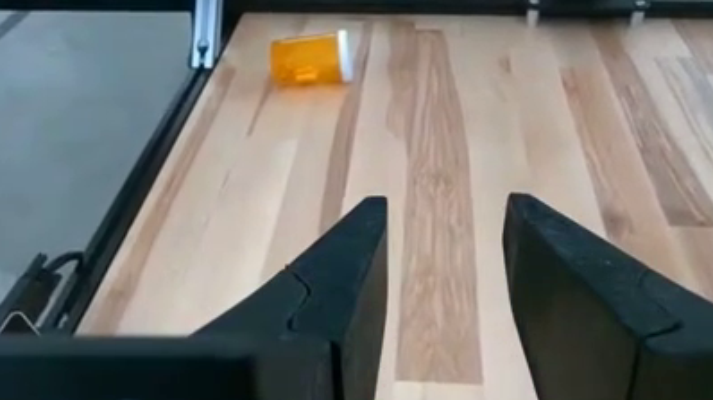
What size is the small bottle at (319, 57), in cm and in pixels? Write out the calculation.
True span: about 7.1 cm
Endpoints: (270, 61), (351, 56)
Span in pixels = sqrt((351 - 270)^2 + (61 - 56)^2) = 81 px
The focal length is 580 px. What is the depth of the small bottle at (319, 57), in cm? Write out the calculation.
Distance = focal length * true span / span in pixels = 580 * 7.1 / 81 = 50.8 cm
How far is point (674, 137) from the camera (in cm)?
45.9
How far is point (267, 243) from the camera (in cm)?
38.0
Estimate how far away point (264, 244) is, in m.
0.380
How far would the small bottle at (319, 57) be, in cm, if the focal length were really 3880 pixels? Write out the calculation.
Distance = focal length * true span / span in pixels = 3880 * 7.1 / 81 = 340.1 cm
